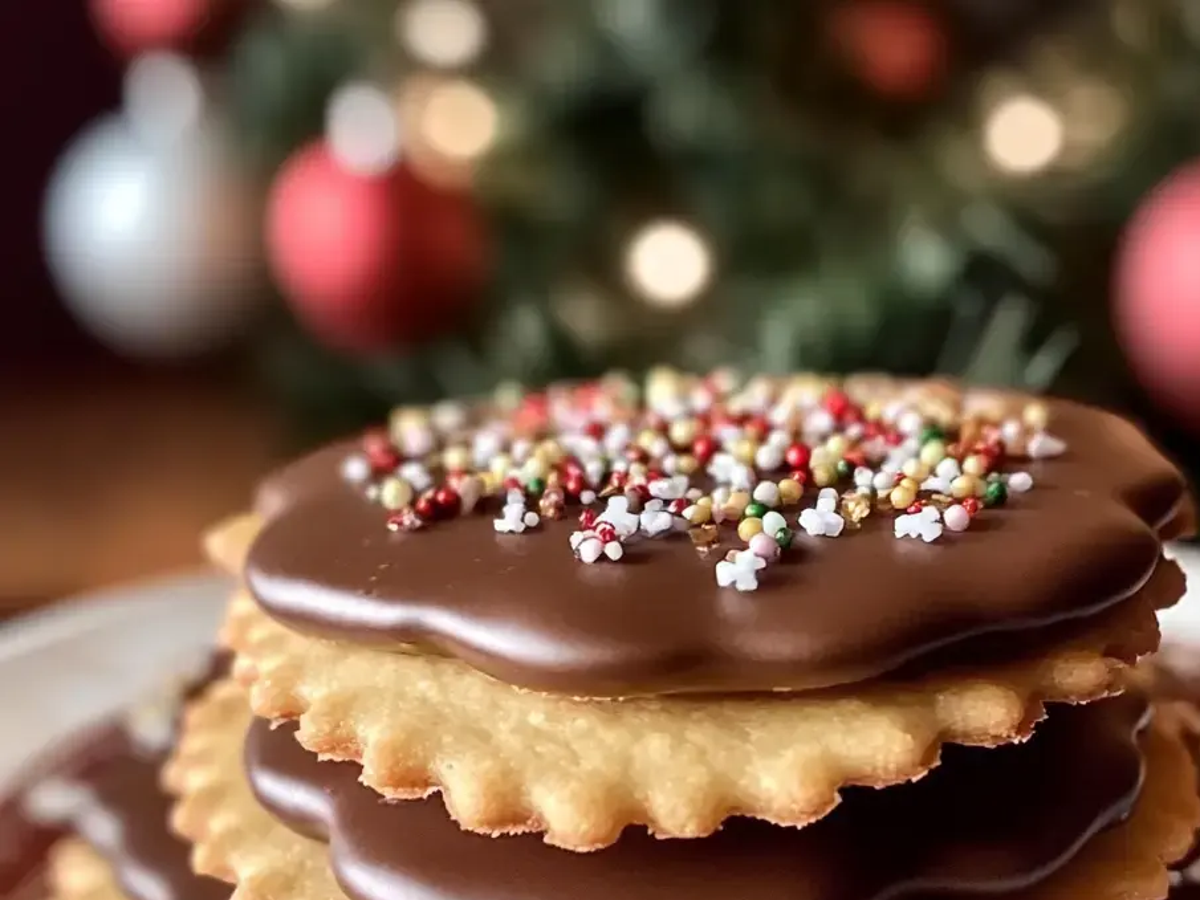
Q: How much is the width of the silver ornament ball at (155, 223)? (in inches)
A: 2.0
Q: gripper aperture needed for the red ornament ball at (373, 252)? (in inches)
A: 1.9
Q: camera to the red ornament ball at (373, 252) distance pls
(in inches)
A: 21.7
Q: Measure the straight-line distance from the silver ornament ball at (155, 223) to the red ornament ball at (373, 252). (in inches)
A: 3.4
